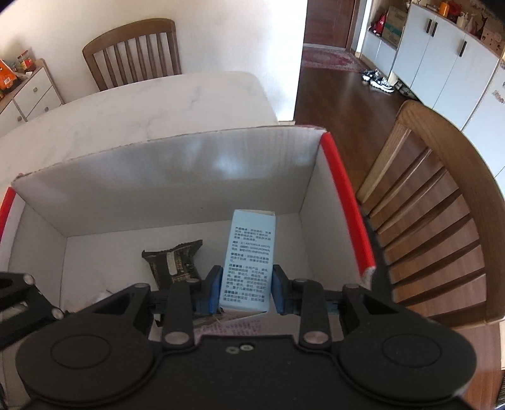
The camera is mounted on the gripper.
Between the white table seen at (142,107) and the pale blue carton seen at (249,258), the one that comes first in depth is the pale blue carton.
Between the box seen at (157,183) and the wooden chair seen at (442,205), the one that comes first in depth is the box.
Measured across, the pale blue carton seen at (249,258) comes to 2.8 cm.
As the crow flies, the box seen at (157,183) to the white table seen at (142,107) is 25.7 cm.
